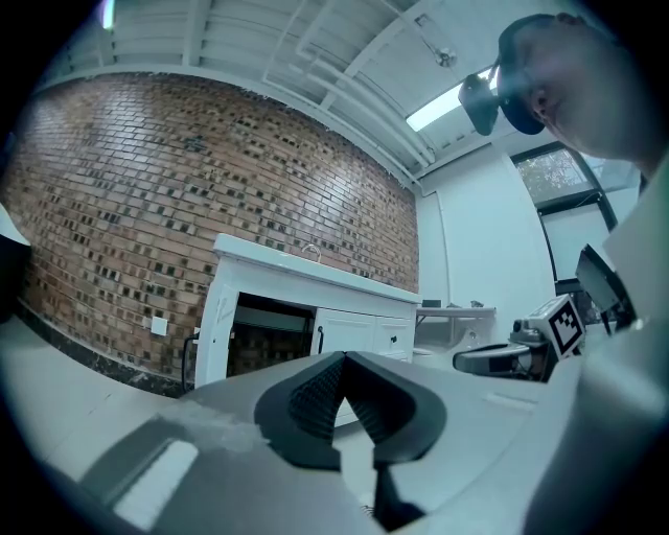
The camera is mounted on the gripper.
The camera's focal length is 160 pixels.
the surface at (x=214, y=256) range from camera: 72.4 cm.
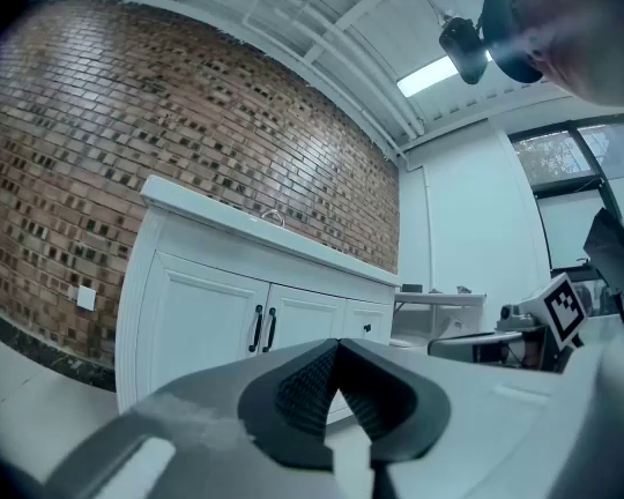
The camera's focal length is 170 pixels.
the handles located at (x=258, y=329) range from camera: 42.5 cm.
